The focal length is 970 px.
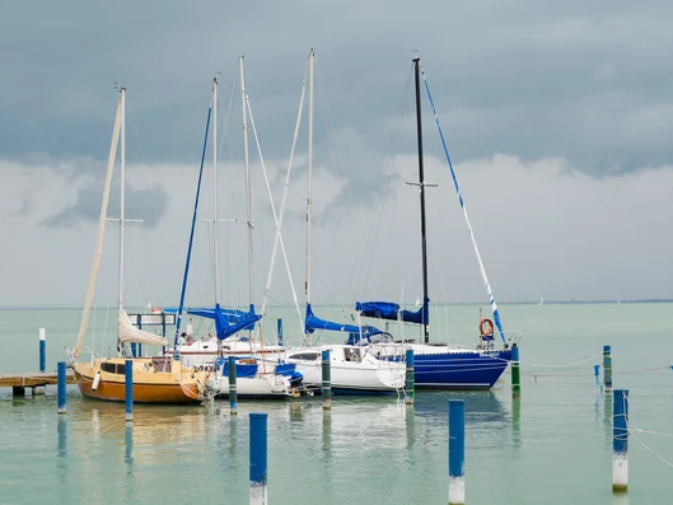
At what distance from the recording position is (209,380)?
140 ft

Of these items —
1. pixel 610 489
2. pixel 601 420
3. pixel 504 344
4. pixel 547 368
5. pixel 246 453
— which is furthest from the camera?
pixel 547 368

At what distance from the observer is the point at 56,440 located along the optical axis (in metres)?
34.3

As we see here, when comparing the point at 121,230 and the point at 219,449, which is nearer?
the point at 219,449

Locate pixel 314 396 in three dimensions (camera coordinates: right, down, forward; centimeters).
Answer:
(-101, 671, 4544)

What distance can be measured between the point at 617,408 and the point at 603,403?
2256cm

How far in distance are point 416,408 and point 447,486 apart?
15.3m

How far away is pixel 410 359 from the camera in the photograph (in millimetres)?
41716

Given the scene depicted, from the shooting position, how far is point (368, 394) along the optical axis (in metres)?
44.7

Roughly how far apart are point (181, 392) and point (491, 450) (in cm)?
1531

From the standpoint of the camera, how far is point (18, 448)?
3279cm

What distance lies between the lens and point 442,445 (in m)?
32.1

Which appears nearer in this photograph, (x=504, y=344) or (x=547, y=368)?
(x=504, y=344)

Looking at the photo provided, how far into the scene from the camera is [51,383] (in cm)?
4629

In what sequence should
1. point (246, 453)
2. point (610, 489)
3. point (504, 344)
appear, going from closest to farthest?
point (610, 489)
point (246, 453)
point (504, 344)

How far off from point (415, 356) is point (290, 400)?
6.63m

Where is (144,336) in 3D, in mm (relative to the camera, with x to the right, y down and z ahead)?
(-8879, 3883, 45006)

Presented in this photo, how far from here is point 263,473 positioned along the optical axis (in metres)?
19.6

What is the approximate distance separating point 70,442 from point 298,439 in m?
7.90

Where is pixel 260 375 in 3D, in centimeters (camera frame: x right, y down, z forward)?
(-334, 541, 4266)

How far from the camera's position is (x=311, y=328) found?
162ft

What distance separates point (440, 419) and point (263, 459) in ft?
64.5
